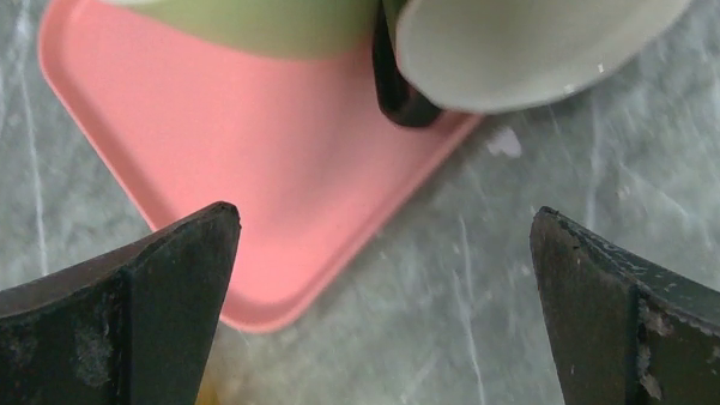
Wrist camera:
### Quick one: is the pink tray located at (x=215, y=124) leftward of the tool tip?
Yes

### how far in front of the tool tip is the pink tray located at (x=215, y=124), along the approach
In centimetres, please. Roughly is fine.
8 cm

